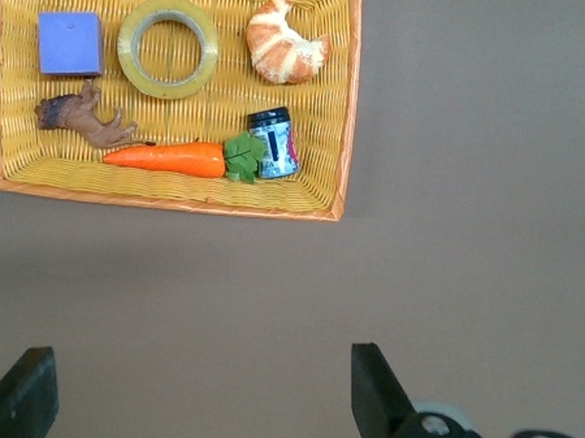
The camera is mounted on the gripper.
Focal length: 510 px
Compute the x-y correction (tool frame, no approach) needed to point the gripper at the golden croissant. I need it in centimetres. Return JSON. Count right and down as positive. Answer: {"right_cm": 6.8, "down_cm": -13.8}
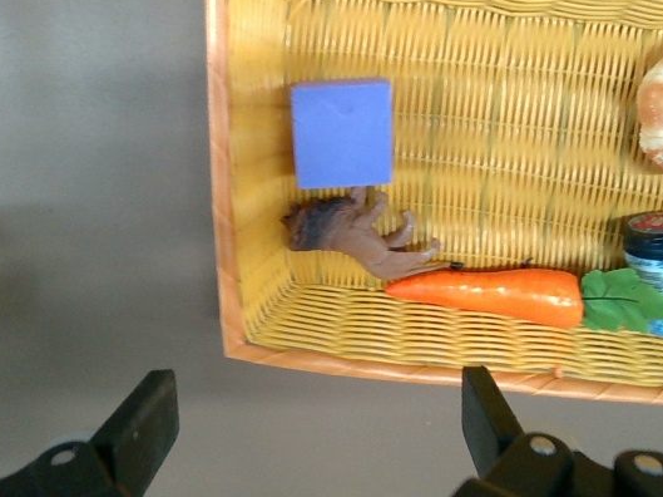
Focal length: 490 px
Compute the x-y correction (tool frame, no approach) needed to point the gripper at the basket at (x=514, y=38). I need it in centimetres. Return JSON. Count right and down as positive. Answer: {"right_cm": 12.3, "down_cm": -14.8}
